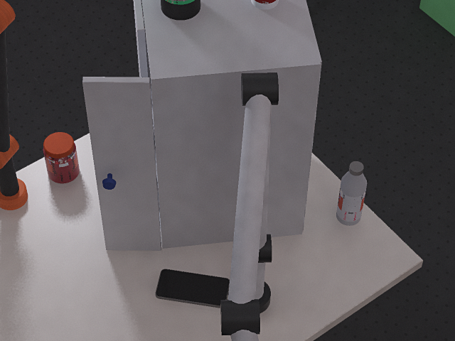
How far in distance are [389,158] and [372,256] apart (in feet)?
3.694

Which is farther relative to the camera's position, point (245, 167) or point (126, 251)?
point (126, 251)

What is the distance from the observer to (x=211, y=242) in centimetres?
236.4

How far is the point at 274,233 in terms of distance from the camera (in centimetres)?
236.8

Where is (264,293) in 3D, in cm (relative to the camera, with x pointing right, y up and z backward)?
(7.6, -25.7, -224.6)

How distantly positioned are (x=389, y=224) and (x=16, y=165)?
1.182 metres

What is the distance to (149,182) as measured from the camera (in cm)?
216.0

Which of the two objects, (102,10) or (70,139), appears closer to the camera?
(70,139)

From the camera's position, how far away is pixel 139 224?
2273 mm

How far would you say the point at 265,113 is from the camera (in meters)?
1.827

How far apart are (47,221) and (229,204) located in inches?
16.97

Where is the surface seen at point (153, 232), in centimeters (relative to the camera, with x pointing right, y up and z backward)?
(-15.7, -13.3, -229.7)

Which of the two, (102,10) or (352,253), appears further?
(102,10)

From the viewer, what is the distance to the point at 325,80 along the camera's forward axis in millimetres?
3644

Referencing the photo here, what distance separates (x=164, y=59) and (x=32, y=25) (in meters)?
1.941

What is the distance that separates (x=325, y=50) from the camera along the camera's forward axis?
3.733m

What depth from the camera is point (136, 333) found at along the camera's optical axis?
222.4 cm

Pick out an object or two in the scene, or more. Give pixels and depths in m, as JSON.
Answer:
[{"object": "phone", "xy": [192, 288], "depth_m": 2.285}, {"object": "bottle", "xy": [352, 195], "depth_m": 2.314}]
